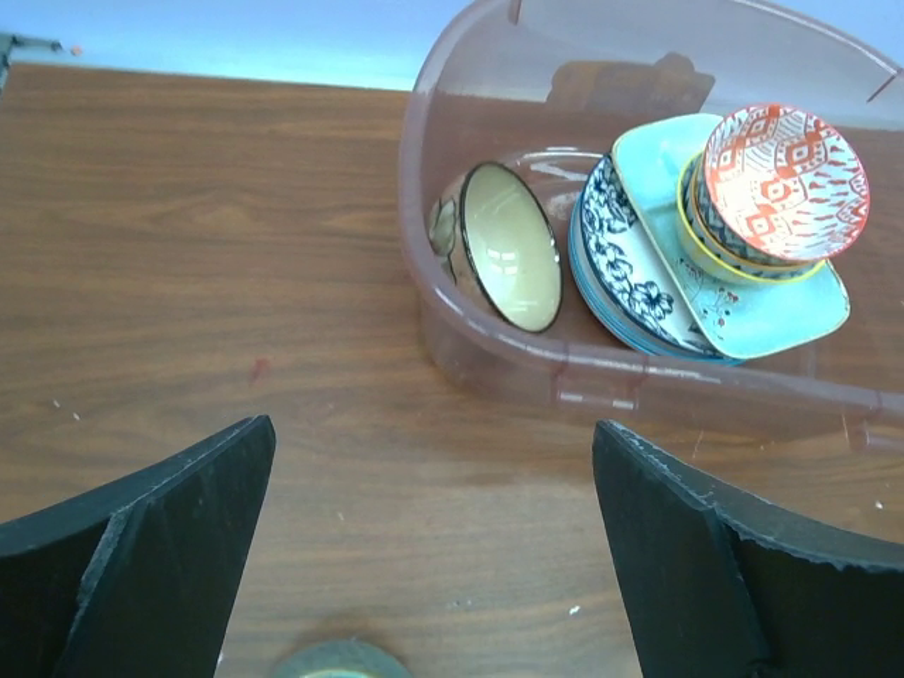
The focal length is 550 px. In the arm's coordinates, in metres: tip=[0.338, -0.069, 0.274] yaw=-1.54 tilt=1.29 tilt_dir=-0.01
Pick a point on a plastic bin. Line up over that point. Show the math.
Plastic bin: pixel (531, 85)
Going straight down, the gripper lands at: (398, 540)
Gap right in the image ≈ 0.095 m
Gap up in the image ≈ 0.358 m
Image right, in the arm's axes = (cos(yaw), sin(yaw)) = (cos(-1.54), sin(-1.54)) = (0.031, -1.000)
Image up, in the arm's axes = (-sin(yaw), cos(yaw)) = (1.000, 0.031)
Move = gap right × image right + gap up × image up = 0.095 × (0.031, -1.000) + 0.358 × (1.000, 0.031) = (0.361, -0.084) m
New position = tip + move = (0.338, -0.069) + (0.361, -0.084) = (0.699, -0.153) m
Distance to move = √(0.361² + (-0.084)²) = 0.371 m
Lined up before moving (within 0.02 m)? 0.371 ≥ 0.02, so no
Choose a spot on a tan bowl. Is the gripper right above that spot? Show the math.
Tan bowl: pixel (488, 225)
Going straight down, the gripper lands at: (398, 540)
Gap right in the image ≈ 0.056 m
Gap up in the image ≈ 0.218 m
Image right, in the arm's axes = (cos(yaw), sin(yaw)) = (cos(-1.54), sin(-1.54)) = (0.031, -1.000)
Image up, in the arm's axes = (-sin(yaw), cos(yaw)) = (1.000, 0.031)
Move = gap right × image right + gap up × image up = 0.056 × (0.031, -1.000) + 0.218 × (1.000, 0.031) = (0.220, -0.049) m
New position = tip + move = (0.338, -0.069) + (0.220, -0.049) = (0.558, -0.118) m
Distance to move = √(0.220² + (-0.049)²) = 0.225 m
Lined up (within 0.02 m)? 0.225 ≥ 0.02, so no
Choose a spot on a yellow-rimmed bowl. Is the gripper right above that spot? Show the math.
Yellow-rimmed bowl: pixel (704, 250)
Going straight down, the gripper lands at: (398, 540)
Gap right in the image ≈ 0.202 m
Gap up in the image ≈ 0.182 m
Image right, in the arm's axes = (cos(yaw), sin(yaw)) = (cos(-1.54), sin(-1.54)) = (0.031, -1.000)
Image up, in the arm's axes = (-sin(yaw), cos(yaw)) = (1.000, 0.031)
Move = gap right × image right + gap up × image up = 0.202 × (0.031, -1.000) + 0.182 × (1.000, 0.031) = (0.188, -0.196) m
New position = tip + move = (0.338, -0.069) + (0.188, -0.196) = (0.526, -0.265) m
Distance to move = √(0.188² + (-0.196)²) = 0.272 m
Lined up (within 0.02 m)? 0.272 ≥ 0.02, so no
